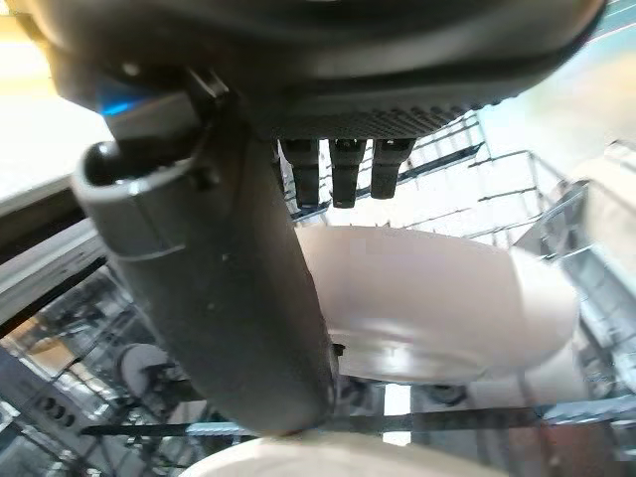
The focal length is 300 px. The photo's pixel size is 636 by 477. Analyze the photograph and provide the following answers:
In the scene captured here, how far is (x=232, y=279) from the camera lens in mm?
61

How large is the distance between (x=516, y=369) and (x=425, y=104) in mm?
142

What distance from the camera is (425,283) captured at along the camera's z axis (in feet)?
0.458

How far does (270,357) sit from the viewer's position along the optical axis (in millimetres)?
77

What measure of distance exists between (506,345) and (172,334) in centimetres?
14.6

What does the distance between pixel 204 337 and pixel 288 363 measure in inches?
0.99

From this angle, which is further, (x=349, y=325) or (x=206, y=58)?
(x=349, y=325)

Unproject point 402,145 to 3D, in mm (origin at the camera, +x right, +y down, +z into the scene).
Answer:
(34, -40, 115)

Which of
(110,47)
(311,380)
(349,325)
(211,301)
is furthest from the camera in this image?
(349,325)

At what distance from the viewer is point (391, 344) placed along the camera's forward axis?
140 millimetres

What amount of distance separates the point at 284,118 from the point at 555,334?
6.45 inches

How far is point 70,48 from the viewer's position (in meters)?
0.044

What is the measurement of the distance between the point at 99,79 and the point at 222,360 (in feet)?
0.197

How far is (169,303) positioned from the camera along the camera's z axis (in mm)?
62

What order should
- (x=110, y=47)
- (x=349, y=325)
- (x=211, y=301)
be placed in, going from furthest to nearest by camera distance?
1. (x=349, y=325)
2. (x=211, y=301)
3. (x=110, y=47)

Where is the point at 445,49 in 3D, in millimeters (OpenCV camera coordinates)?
(21, -31, 47)

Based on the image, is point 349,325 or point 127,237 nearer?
point 127,237

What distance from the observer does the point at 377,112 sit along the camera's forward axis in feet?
0.202

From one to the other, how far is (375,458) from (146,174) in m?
0.112

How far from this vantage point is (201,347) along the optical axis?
0.228ft

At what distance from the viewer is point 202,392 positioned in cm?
8.4

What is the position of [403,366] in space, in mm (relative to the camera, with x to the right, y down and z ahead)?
(45, 60, 151)
